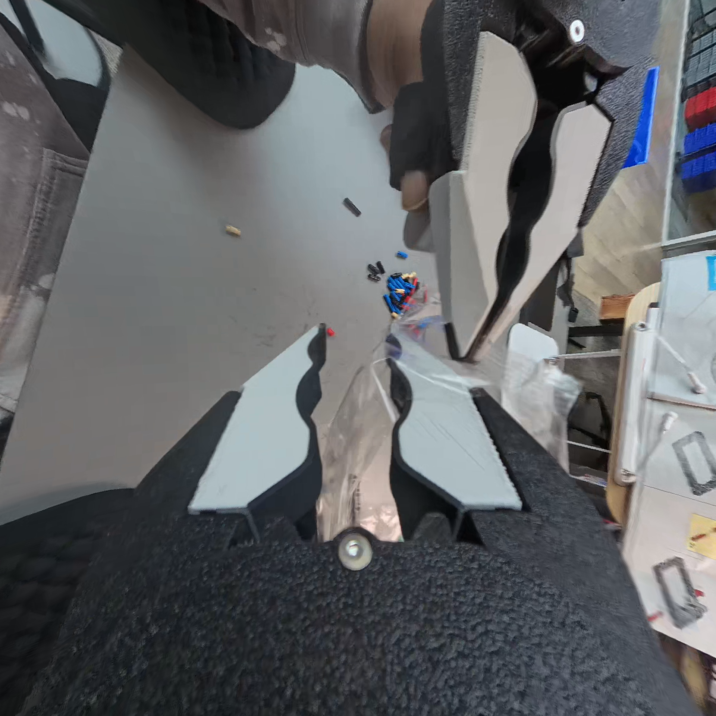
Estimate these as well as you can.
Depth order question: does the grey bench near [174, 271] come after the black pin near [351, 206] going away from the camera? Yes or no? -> no
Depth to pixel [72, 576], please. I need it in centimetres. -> 20.9
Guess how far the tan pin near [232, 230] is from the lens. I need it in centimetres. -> 27.5
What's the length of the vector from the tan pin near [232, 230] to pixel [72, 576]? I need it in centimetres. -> 28.9
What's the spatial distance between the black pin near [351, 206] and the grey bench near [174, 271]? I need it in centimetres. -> 19.9
